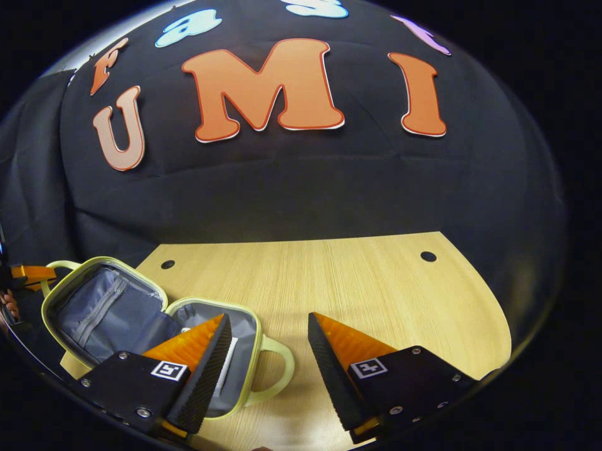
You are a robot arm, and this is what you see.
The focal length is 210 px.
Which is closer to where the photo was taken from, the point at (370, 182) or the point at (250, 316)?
The point at (250, 316)
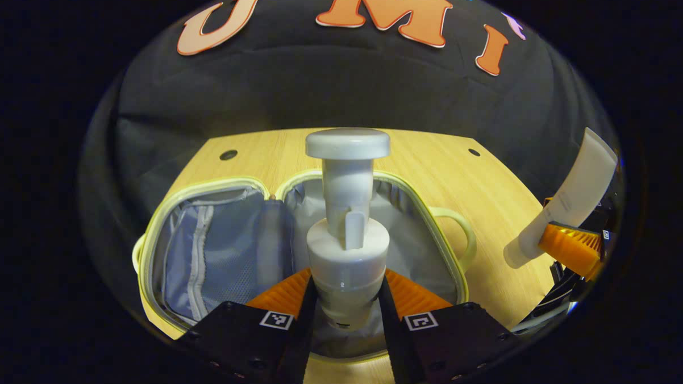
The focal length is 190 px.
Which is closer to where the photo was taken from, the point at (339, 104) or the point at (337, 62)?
The point at (337, 62)
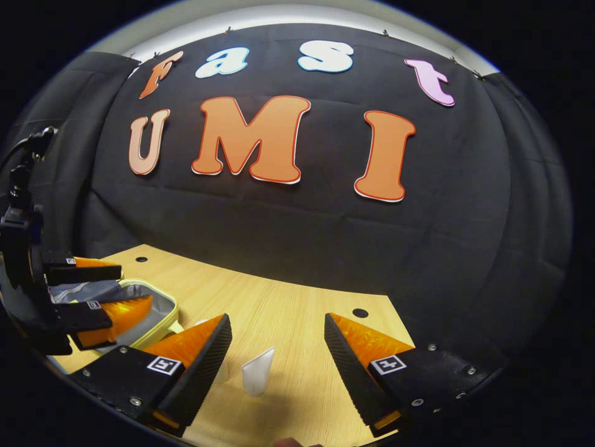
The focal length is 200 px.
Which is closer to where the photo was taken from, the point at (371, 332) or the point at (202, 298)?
The point at (371, 332)
